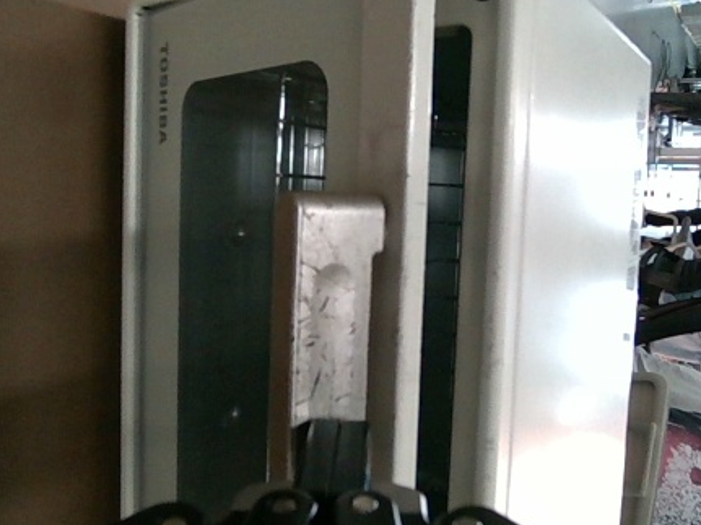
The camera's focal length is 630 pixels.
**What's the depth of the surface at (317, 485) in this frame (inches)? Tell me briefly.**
The surface at (317, 485) sits 4.8 inches from the camera.

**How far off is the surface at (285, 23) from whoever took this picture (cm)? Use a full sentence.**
The surface at (285, 23) appears at a camera distance of 20.4 centimetres.

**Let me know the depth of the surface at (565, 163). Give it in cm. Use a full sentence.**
Measured from the camera, the surface at (565, 163) is 21.5 centimetres away.

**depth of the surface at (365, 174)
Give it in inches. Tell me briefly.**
The surface at (365, 174) is at a depth of 6.8 inches.

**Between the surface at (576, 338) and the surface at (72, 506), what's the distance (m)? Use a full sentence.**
The surface at (576, 338) and the surface at (72, 506) sit about 0.246 metres from each other.

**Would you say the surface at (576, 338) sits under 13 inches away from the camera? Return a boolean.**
True

